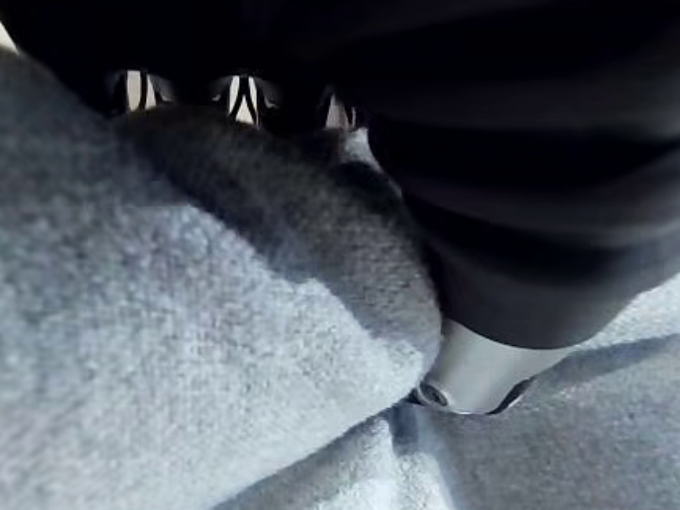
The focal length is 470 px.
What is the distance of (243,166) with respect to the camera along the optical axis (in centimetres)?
7.5

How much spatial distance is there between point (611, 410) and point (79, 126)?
10.9cm

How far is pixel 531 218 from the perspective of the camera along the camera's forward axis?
0.209 feet

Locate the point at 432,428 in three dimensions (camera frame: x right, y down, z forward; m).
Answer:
(0.018, 0.036, 0.096)

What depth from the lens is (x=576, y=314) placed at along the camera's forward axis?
76mm

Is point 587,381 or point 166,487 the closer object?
point 166,487

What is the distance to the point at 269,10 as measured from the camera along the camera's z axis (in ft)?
0.216

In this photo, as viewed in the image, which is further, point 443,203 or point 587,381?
point 587,381

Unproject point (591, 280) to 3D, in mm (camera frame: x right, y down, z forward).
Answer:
(35, 4, 69)

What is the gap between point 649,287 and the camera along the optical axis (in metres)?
0.074

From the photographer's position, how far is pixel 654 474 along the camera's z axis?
0.092 metres

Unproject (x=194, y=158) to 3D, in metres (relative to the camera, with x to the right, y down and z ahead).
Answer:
(-0.023, -0.015, 0.074)

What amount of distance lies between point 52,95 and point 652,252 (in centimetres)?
8.5

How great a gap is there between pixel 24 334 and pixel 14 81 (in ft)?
0.116

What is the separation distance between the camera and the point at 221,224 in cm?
7.2

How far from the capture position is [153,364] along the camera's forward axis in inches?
2.44

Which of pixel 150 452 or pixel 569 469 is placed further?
pixel 569 469

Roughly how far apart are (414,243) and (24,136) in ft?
0.181

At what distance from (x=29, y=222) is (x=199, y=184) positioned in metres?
0.024

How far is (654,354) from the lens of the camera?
3.98 inches
